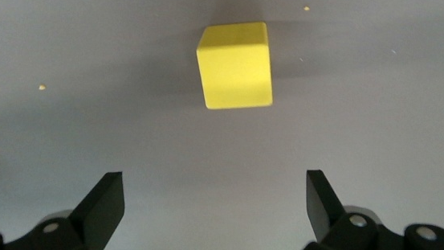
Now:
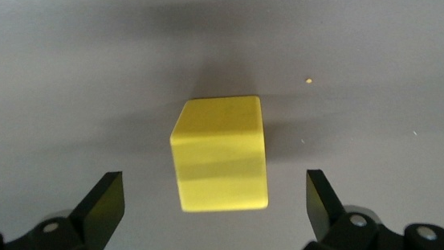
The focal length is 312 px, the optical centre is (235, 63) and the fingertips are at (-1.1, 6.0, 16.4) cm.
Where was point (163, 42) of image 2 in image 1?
out of view
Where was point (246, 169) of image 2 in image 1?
[256, 74]
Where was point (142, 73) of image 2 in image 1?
[169, 4]
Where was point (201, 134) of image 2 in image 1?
[220, 47]
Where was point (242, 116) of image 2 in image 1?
[252, 35]
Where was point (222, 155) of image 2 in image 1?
[237, 63]
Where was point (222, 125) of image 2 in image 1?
[236, 40]
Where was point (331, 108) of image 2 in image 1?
[325, 32]
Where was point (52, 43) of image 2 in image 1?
out of view
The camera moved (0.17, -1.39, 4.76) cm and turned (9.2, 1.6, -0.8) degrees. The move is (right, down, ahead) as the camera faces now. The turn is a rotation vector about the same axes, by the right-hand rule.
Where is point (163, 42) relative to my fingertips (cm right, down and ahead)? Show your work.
Same point in image 1: out of view, so can't triangulate
Depth ≈ 19.9 cm
Right of the camera = (x - centre x) * depth / focal length = (163 - 235) * 19.9 / 312 = -4.6 cm
Down from the camera = (y - centre y) * depth / focal length = (42 - 63) * 19.9 / 312 = -1.3 cm
From the fingertips = (right, down, depth) - fingertips = (-4.6, -1.3, 19.9) - (-1.1, 6.0, 16.4) = (-3.5, -7.3, 3.5) cm
Between the fingers? no
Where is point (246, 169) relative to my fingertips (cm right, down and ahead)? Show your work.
Same point in image 1: (256, 74)
Lens distortion: small
Without the rotation = (256, 74) rotated by (-9.2, -1.6, 0.8) degrees = (247, 125)
Parallax in y = 125 - 169 = -44 px
Pixels from centre = 125 - 63 = 62 px
Depth = (focal length * move down - pixels from centre * move ahead) / parallax = (312 * (-1.39) - 62 * 4.76) / (-44) = (-433.68 - 295.12) / (-44) = -728.8 / (-44) = 16.6 cm
Right of the camera = (x - centre x) * depth / focal length = (246 - 235) * 16.6 / 312 = 0.6 cm
Down from the camera = (y - centre y) * depth / focal length = (169 - 63) * 16.6 / 312 = 5.6 cm
From the fingertips = (right, down, depth) - fingertips = (0.6, 5.6, 16.6) - (-1.1, 6.0, 16.4) = (1.7, -0.4, 0.2) cm
Between the fingers? yes
